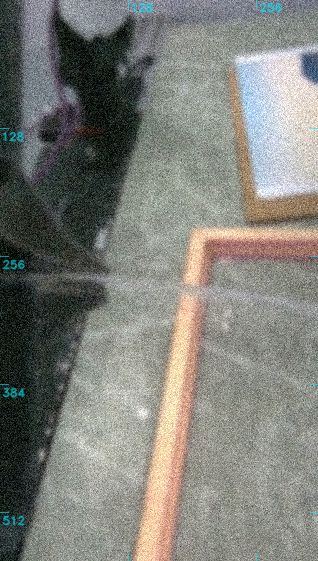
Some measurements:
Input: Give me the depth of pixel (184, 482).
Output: around 0.332 m
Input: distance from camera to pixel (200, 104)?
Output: around 0.628 m
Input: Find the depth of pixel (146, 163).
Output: around 0.573 m
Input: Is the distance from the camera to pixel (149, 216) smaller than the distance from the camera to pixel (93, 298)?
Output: no
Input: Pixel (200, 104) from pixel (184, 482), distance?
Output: around 0.491 m
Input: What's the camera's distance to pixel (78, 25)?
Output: around 0.501 m
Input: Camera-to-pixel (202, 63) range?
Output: around 0.695 m
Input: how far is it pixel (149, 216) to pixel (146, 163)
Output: around 0.096 m
